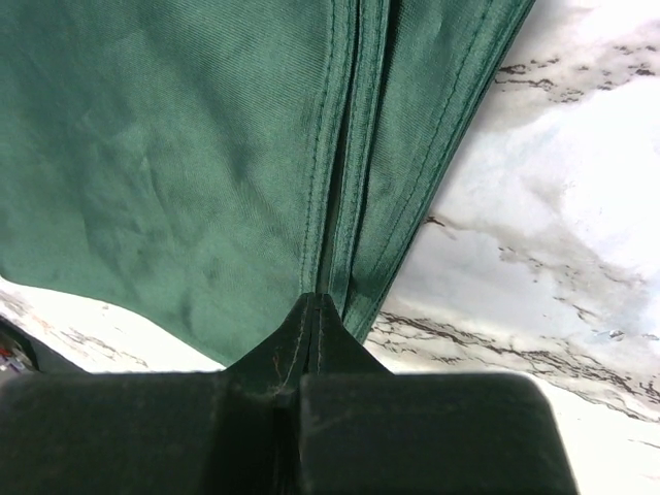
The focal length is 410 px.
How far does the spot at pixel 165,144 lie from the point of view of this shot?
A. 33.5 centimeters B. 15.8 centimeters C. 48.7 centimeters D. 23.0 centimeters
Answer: B. 15.8 centimeters
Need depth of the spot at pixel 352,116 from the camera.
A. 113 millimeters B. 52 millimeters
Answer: A. 113 millimeters
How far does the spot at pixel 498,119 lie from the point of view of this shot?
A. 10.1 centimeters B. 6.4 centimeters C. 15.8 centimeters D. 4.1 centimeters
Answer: A. 10.1 centimeters
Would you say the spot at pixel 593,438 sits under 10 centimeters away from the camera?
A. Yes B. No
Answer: B. No
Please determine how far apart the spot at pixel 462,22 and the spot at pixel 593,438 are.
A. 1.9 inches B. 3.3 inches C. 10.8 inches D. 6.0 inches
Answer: D. 6.0 inches
